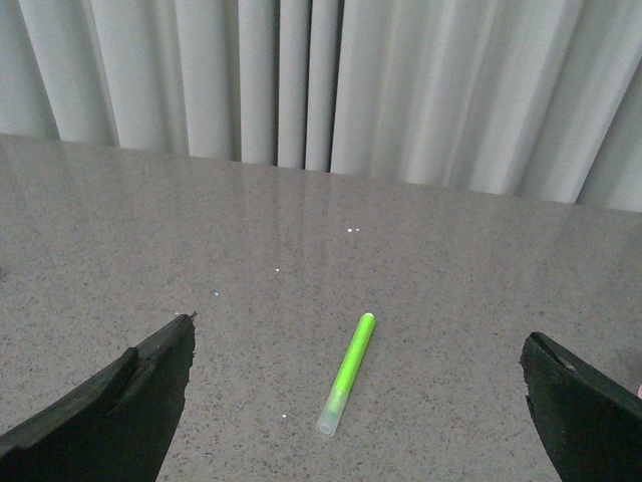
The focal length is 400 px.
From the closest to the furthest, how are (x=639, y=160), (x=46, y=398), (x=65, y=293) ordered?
(x=46, y=398) → (x=65, y=293) → (x=639, y=160)

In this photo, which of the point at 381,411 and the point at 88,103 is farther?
the point at 88,103

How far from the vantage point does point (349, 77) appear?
24.89 inches

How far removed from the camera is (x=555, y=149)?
67.5 cm

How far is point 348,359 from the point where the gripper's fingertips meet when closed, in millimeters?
260

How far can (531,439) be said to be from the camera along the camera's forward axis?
0.306 m

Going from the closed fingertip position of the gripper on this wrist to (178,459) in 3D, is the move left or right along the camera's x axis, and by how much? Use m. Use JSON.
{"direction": "left", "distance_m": 0.110}

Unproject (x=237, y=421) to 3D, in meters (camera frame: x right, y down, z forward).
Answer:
(-0.065, 0.135, 0.309)

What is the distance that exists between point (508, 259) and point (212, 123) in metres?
0.545

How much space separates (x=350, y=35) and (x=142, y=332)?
0.503 m

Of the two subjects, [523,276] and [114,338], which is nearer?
[114,338]

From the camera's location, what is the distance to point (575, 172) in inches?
26.27

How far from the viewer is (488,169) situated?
2.290ft

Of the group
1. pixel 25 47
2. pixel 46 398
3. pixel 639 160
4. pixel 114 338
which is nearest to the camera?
pixel 46 398

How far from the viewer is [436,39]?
597mm

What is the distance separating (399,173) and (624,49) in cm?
36.3

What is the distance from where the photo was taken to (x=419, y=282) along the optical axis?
46.6 cm

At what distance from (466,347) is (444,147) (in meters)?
0.418

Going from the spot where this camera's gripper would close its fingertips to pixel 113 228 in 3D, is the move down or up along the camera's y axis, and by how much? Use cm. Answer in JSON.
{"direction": "up", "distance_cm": 4.6}

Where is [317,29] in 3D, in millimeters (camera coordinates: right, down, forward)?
(-5, -329, 604)

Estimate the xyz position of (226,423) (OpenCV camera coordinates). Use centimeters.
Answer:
(-7.3, 13.6, 30.7)

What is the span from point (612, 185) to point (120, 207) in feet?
2.646

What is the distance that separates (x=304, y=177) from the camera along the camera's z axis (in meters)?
0.710

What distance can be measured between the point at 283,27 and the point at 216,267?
15.41 inches

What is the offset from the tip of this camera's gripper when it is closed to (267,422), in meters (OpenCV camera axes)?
(-0.050, 0.115, 0.207)

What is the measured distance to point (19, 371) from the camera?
1.105 feet

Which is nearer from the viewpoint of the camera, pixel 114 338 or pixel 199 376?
pixel 199 376
